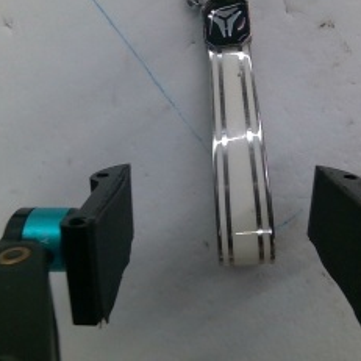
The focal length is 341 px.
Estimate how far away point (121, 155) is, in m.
0.128
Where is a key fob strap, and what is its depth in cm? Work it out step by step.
Location: (241, 190)
Edges: (215, 127), (260, 123)
Span in the image = sqrt((260 - 215)^2 + (127 - 123)^2) = 45 px
Real span ≈ 1.5 cm
Distance = focal length * real span / span in the image = 341 * 1.5 / 45 = 11.4 cm
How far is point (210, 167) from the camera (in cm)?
12.4
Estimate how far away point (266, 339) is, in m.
0.122
